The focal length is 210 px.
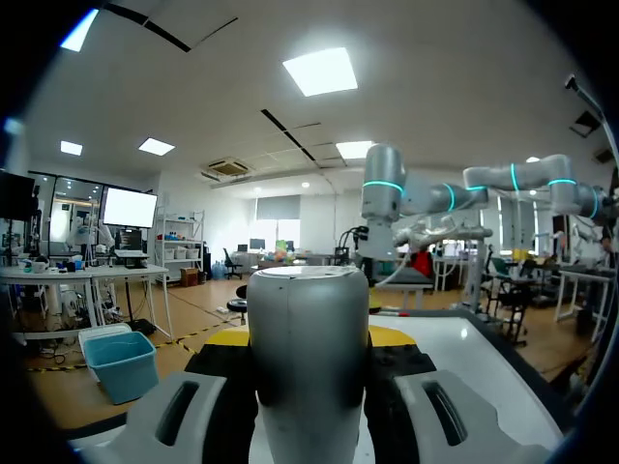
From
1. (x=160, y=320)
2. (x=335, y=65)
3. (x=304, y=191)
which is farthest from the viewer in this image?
(x=304, y=191)

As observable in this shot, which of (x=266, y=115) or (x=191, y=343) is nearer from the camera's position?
(x=191, y=343)

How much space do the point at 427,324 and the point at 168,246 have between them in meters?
4.863

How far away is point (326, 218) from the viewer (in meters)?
5.123

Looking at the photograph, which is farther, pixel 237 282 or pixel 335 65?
pixel 237 282

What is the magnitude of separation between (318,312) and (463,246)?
532.0cm

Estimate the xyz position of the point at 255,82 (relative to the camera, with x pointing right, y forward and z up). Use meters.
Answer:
(-0.603, 1.590, 1.617)

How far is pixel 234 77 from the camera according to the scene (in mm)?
1459

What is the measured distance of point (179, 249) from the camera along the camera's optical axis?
3.842 meters

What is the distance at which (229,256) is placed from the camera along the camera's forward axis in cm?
541.9

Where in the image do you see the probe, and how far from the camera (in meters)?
[307, 359], 0.066 meters

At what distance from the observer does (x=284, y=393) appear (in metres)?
0.066

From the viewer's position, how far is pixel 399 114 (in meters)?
2.063

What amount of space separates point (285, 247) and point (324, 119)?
1762 millimetres

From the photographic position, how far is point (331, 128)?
2583 millimetres

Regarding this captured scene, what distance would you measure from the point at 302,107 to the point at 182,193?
12.190 ft

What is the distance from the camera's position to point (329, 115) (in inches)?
89.32

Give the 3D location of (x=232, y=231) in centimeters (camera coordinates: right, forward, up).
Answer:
(-234.1, 554.8, 22.2)
